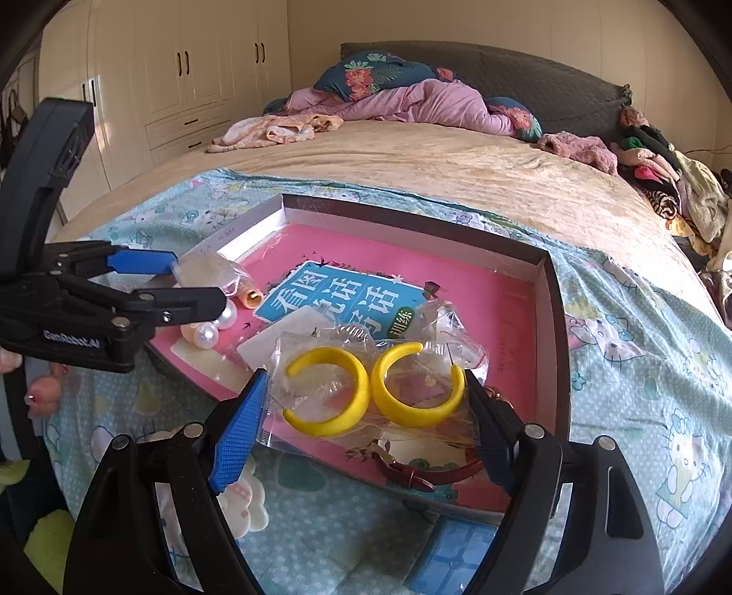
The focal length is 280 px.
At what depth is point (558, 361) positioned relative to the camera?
5.55 inches

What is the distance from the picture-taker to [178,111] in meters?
1.408

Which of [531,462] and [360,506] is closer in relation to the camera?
[531,462]

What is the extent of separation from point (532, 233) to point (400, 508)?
13.50 inches

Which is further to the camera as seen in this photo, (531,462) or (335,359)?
(335,359)

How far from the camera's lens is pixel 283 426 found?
0.330 ft

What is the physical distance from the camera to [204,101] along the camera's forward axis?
5.077 ft

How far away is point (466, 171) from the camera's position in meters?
0.511

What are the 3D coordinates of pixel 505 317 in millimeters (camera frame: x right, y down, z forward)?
(114, 13, 205)

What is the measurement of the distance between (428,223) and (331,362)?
19.4cm

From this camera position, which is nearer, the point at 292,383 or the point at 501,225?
the point at 292,383

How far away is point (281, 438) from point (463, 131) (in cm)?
133.4

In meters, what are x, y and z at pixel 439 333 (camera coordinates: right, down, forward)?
(0.039, 0.017, 0.139)

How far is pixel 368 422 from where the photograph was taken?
0.325ft

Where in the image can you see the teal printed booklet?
(339, 302)

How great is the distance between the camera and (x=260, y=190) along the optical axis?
426 mm

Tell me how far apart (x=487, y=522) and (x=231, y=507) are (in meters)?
0.127

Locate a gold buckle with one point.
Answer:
[390,457]

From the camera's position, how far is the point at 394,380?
11.0 centimetres
